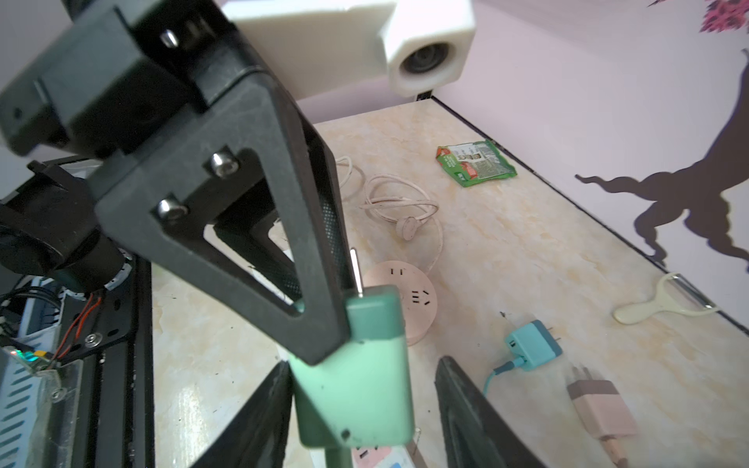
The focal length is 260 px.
Input: Report the distance the blue plug lies ahead of the fingertips along the gripper's heading. Roughly is fine.
Output: about 15 centimeters
Input: Would lining up on the blue plug mean heading right?
Output: yes
